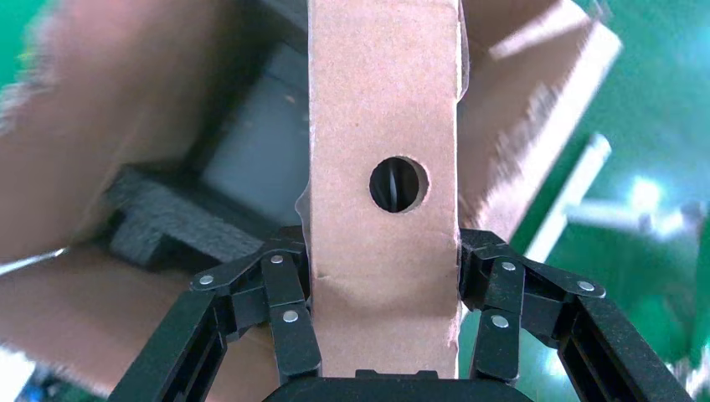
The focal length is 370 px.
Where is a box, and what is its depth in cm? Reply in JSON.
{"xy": [386, 126], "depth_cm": 11.9}
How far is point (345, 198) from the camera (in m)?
0.12
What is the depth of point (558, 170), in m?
0.55
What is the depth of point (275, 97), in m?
0.47
